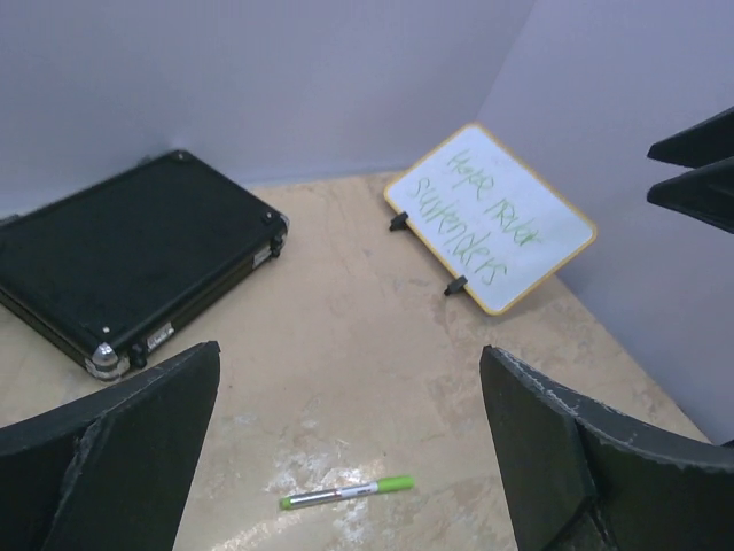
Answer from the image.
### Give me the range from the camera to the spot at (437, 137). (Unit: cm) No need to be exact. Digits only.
93

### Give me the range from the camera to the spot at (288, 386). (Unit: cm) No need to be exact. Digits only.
52

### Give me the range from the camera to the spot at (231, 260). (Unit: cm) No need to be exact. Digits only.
54

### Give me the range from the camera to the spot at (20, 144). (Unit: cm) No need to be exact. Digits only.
53

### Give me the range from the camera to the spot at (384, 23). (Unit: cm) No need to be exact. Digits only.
67

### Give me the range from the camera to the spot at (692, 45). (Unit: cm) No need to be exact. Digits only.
63

